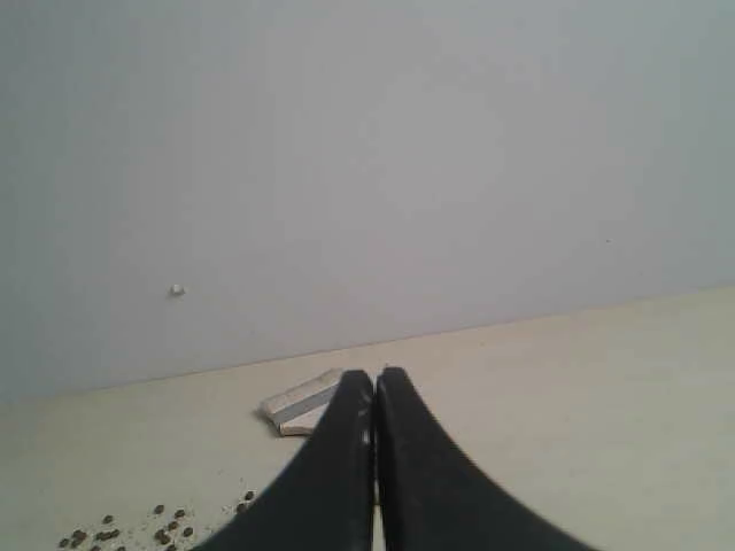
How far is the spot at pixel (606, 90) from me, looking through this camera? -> 59.4 cm.
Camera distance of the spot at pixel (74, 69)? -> 67.9 cm.
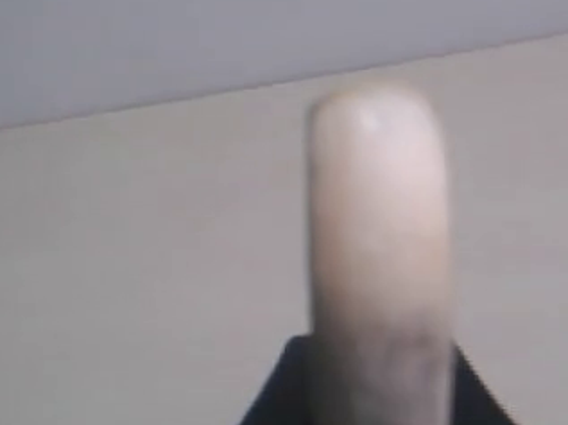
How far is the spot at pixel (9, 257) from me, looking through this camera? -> 57.4 cm.
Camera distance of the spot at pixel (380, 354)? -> 7.4 cm.
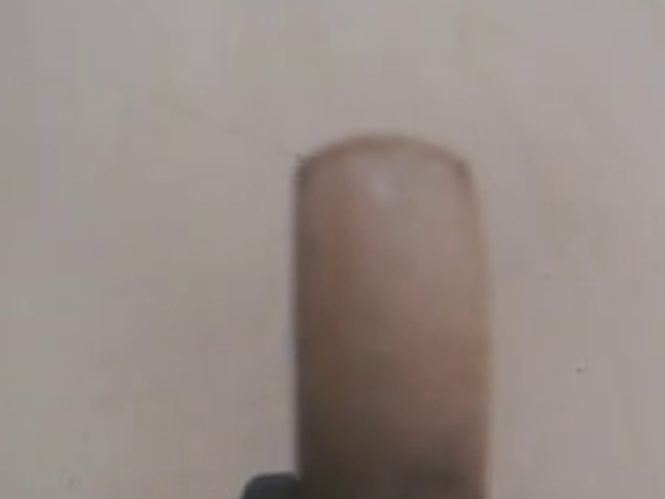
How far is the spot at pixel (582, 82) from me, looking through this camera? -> 43.5 cm.
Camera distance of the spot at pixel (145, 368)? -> 37.1 cm.
